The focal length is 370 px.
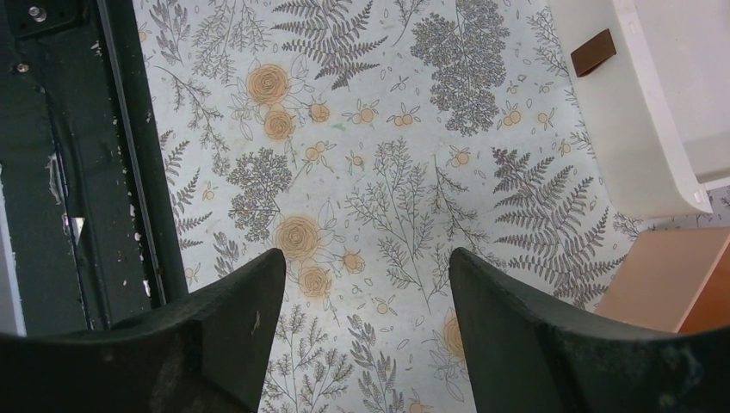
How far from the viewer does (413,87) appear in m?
0.339

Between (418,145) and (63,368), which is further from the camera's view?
(418,145)

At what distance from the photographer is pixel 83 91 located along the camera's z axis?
357 millimetres

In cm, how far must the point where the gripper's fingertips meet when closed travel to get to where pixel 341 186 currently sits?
19.2

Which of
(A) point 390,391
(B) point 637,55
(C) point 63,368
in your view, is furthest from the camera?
(A) point 390,391

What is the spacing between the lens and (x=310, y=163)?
0.339m

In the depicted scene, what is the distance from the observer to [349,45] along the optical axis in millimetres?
347

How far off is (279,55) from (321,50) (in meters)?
0.040

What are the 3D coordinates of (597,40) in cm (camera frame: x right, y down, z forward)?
(17.2, -12.8, 27.6)

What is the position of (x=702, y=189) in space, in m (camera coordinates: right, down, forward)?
(0.220, -0.014, 0.243)

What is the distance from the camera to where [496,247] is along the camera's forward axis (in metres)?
0.323

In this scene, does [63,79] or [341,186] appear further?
[63,79]

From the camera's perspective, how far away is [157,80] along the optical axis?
35.5cm

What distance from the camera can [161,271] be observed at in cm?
34.1

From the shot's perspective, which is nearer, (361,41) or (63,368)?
(63,368)

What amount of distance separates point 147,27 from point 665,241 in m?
0.493

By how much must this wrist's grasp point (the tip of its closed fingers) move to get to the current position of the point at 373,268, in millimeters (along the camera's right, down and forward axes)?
(5, 33, 178)

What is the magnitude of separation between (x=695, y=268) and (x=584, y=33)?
0.639ft

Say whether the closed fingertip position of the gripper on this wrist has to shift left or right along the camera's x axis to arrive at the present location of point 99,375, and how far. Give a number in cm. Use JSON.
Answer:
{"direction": "left", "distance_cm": 3.6}

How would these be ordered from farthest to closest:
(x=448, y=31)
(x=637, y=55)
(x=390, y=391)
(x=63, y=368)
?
(x=448, y=31) > (x=390, y=391) > (x=637, y=55) > (x=63, y=368)

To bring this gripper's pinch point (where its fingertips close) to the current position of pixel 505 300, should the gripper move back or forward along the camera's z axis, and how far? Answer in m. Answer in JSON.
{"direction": "back", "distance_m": 0.059}

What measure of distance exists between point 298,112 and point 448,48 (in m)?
0.150

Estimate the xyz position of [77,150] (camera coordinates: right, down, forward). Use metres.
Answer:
(-0.279, -0.058, 0.353)

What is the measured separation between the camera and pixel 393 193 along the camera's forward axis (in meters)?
0.332

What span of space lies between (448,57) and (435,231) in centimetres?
16.0

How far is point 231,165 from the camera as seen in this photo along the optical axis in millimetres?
344
